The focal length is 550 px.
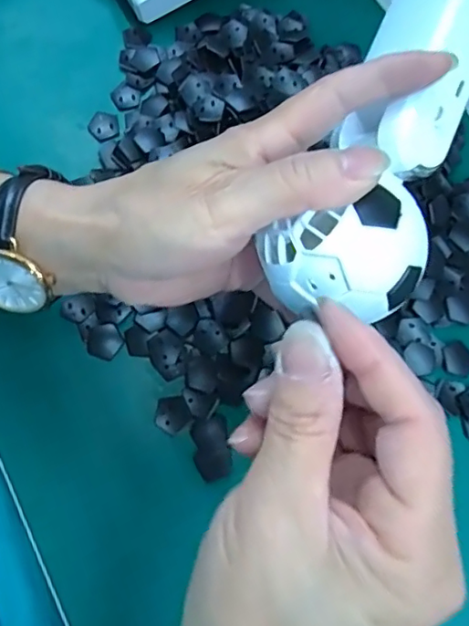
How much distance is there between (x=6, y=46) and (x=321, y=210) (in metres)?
0.259

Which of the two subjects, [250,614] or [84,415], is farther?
[84,415]

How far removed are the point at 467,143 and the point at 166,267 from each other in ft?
0.827

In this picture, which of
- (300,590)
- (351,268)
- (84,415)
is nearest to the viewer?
(300,590)

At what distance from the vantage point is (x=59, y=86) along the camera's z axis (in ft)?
1.045

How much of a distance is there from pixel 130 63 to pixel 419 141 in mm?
205

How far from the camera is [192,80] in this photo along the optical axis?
0.988ft

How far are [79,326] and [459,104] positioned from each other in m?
0.214

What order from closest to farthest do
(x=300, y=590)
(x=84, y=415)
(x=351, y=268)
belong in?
(x=300, y=590) < (x=351, y=268) < (x=84, y=415)

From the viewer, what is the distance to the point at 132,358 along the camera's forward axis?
0.302 m

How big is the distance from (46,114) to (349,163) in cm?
22.1

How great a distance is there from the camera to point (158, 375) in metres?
0.302

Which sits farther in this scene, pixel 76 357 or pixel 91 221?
pixel 76 357

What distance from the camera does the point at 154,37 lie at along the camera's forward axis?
331 millimetres

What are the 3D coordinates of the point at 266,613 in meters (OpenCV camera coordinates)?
(0.008, 0.076, 0.166)

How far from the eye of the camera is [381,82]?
0.197 m

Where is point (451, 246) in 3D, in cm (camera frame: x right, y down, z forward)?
(12.7, -4.3, 33.1)

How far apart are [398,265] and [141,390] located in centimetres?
16.0

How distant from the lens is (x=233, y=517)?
173 mm

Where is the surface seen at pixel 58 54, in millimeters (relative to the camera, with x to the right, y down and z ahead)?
(-114, -169, 321)

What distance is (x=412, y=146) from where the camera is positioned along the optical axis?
20.6 centimetres

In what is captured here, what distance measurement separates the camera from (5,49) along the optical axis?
319mm

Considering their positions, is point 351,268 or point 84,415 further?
point 84,415
